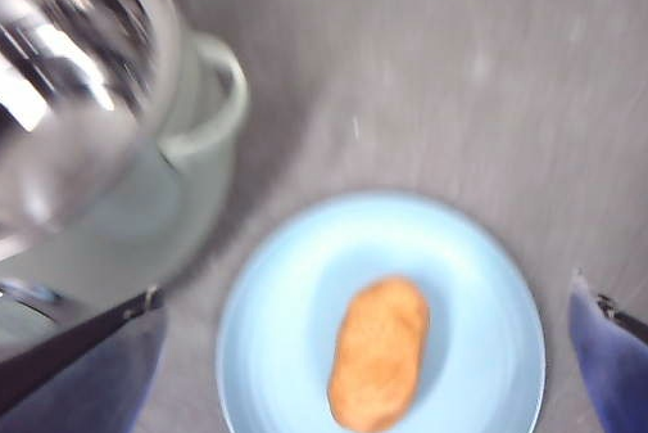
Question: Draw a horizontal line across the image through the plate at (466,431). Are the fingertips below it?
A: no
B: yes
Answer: A

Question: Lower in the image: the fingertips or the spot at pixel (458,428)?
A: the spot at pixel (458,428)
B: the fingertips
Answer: A

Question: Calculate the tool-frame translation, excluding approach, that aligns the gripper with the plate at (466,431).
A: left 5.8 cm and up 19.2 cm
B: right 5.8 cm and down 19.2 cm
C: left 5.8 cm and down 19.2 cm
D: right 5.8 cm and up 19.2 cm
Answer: B

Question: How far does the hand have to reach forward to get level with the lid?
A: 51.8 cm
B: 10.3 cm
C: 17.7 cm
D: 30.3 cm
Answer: D

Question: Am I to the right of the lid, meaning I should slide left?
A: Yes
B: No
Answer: A

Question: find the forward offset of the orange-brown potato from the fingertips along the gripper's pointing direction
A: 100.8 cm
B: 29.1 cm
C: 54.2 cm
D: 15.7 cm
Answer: D

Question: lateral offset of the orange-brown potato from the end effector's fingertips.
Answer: Right 0.5 cm.

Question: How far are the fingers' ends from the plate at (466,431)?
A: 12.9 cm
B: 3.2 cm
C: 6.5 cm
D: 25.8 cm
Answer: D

